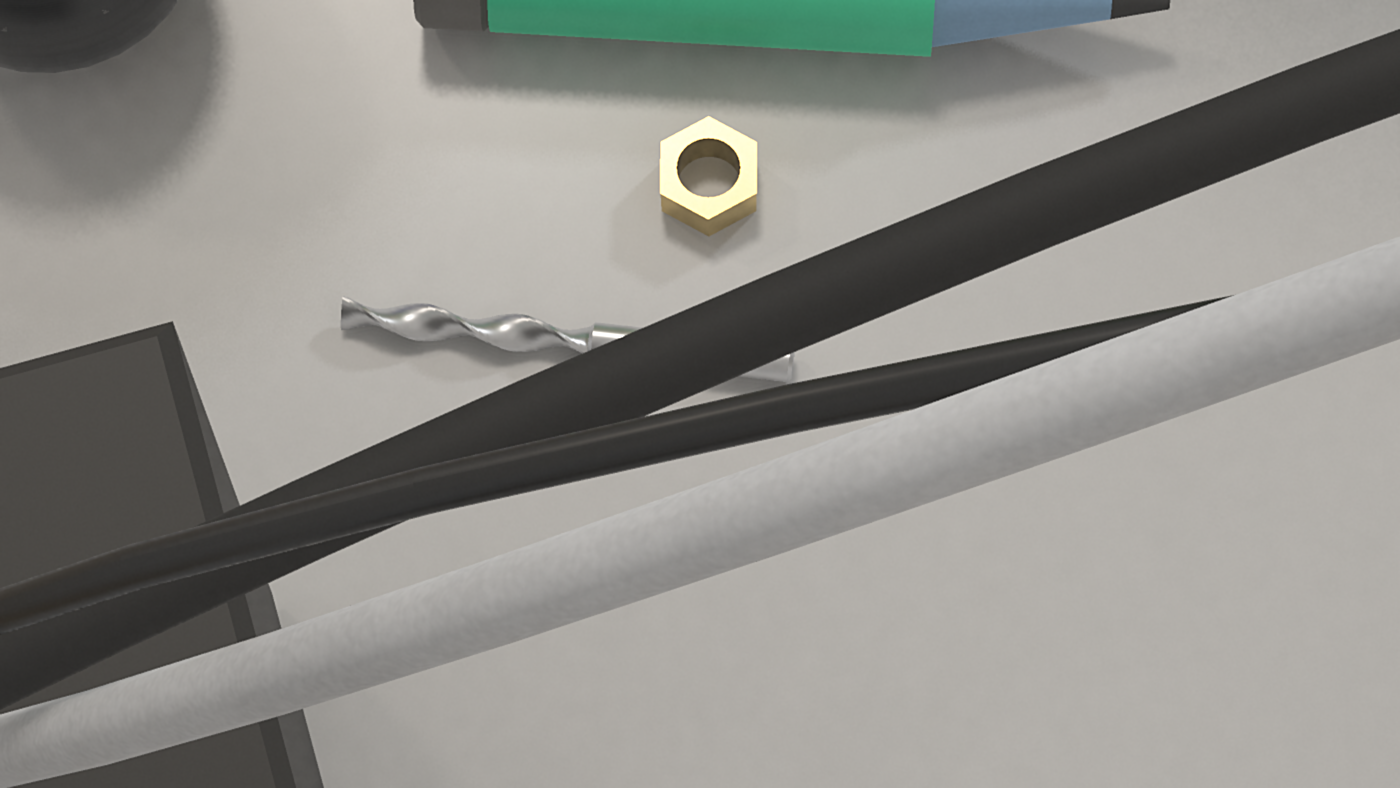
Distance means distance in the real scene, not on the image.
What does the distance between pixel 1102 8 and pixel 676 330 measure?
19.2cm

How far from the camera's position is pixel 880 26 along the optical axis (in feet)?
1.96

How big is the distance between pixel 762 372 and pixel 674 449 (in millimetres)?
264

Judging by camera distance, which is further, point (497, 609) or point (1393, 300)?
point (497, 609)

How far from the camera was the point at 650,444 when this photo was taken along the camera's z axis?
32.8 centimetres

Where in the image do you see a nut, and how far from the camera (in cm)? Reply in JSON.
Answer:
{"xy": [701, 146], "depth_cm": 60.2}

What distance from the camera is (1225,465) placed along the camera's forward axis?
0.59m

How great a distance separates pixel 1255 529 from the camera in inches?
23.12

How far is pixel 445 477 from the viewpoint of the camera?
0.34 meters

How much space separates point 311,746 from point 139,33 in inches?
3.89

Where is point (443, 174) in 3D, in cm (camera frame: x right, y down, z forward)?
(-3.5, -3.0, 60.5)

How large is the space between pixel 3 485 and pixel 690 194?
0.473 ft

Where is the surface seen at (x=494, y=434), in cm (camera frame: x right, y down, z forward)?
(-1.9, 0.4, 42.0)

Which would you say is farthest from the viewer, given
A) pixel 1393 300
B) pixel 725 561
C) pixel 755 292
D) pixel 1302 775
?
pixel 1302 775

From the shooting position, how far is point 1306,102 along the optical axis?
1.415 feet

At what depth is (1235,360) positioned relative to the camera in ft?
0.95

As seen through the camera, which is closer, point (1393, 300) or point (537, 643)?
point (1393, 300)

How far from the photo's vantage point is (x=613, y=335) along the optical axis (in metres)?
0.59
